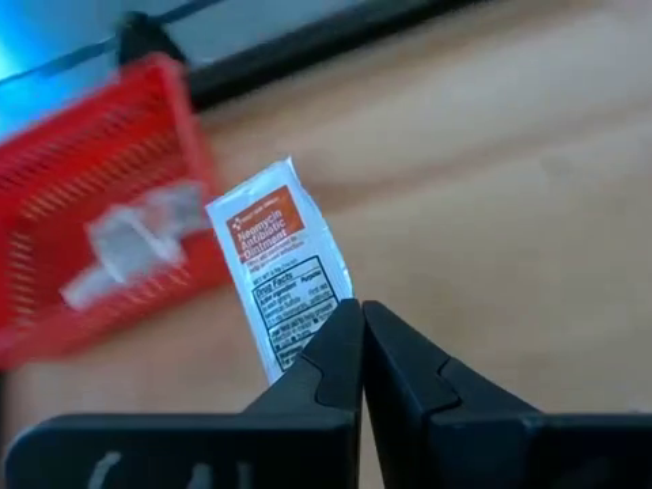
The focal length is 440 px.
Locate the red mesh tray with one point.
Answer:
[10, 232]

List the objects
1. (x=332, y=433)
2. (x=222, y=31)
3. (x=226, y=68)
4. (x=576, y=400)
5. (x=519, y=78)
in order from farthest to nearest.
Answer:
(x=222, y=31) → (x=226, y=68) → (x=519, y=78) → (x=576, y=400) → (x=332, y=433)

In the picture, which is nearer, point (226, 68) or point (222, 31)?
point (226, 68)

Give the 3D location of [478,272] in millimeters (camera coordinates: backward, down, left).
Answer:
(-194, 12, -68)

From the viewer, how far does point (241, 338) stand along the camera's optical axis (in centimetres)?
21.1

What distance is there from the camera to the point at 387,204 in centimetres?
21.7

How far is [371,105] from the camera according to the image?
24.1 centimetres

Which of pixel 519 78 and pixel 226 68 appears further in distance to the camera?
pixel 226 68

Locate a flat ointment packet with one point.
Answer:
(281,272)

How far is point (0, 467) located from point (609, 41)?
0.375 metres

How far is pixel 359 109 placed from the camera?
24.2 cm

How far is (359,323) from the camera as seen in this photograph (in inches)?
3.55

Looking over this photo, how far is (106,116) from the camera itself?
0.754 feet

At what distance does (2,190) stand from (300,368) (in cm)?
25.9

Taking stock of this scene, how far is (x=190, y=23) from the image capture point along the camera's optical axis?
0.299 meters

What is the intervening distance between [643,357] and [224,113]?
9.48 inches

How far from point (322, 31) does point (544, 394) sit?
0.708 feet

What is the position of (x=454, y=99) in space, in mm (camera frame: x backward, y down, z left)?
(-229, -75, -67)

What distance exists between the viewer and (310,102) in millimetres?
252
